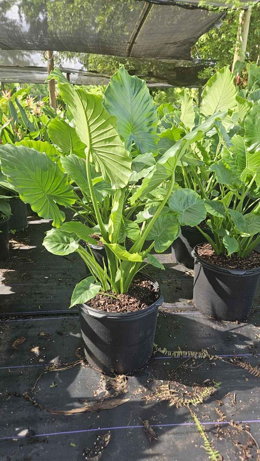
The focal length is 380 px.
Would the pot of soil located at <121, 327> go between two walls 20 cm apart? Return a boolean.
false
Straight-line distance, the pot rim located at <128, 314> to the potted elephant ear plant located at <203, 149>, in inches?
37.7
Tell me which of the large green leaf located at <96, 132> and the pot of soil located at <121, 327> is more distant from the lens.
pot of soil
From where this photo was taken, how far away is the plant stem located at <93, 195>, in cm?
150.5
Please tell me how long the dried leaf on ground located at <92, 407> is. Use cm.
32.6
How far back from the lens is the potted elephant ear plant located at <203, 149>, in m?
1.966
